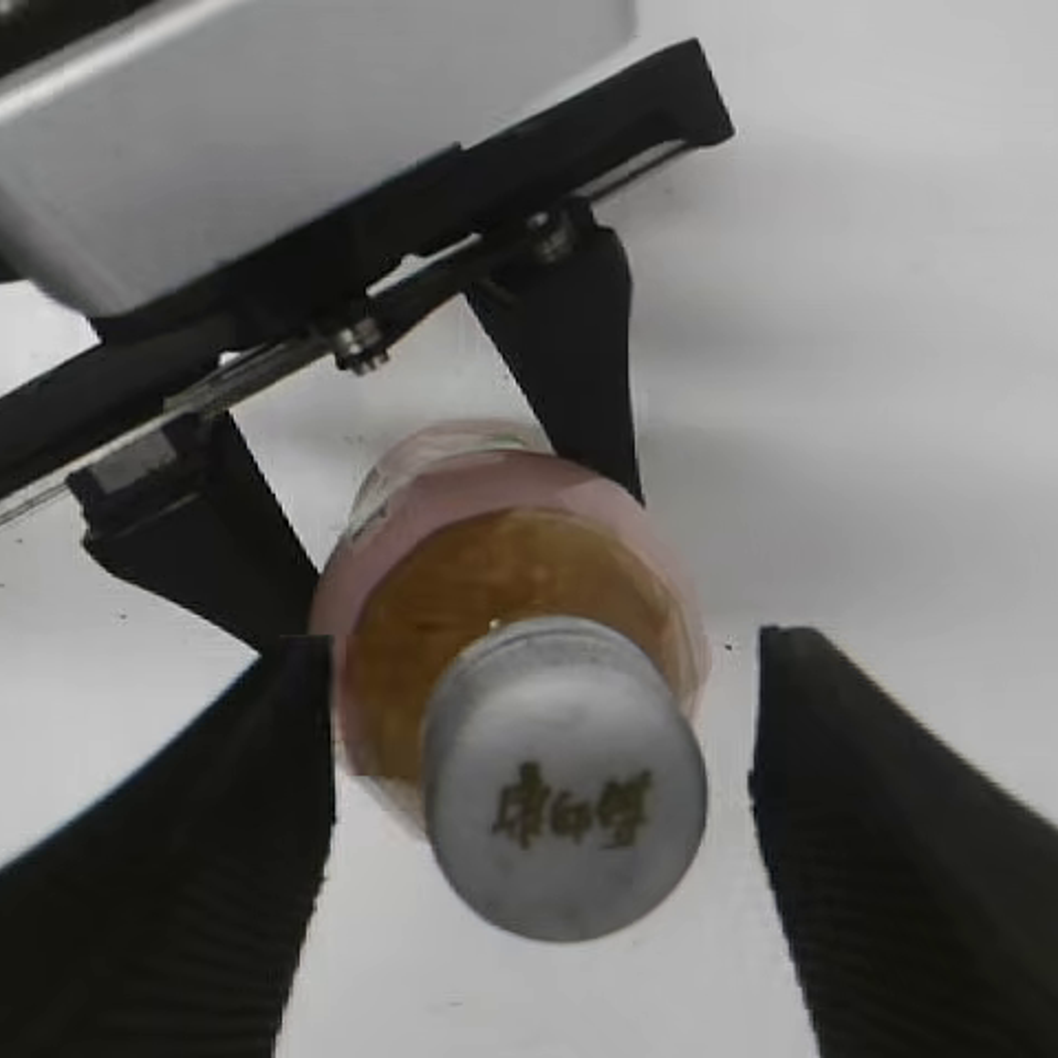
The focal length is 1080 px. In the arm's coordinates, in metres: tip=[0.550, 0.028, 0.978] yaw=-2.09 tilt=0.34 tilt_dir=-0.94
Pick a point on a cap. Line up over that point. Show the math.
Cap: at (563, 776)
Where the gripper would land: (552, 715)
Error right in the image ≈ 0.000 m
Error up in the image ≈ -0.004 m
Image right, in the arm's axes = (cos(yaw), sin(yaw)) = (cos(-2.09), sin(-2.09)) = (-0.496, -0.868)
Image up, in the arm's axes = (-sin(yaw), cos(yaw)) = (0.868, -0.496)
Move = error right * image right + error up * image up = 0.000 * (-0.496, -0.868) + (-0.004) * (0.868, -0.496) = (-0.003, 0.002) m
Goal = tip + move = (0.550, 0.028) + (-0.003, 0.002) = (0.547, 0.030) m
Distance to move = sqrt((-0.003)^2 + 0.002^2) = 0.004 m
Lined up before moving (within 0.02 m)? 0.004 < 0.02, so yes
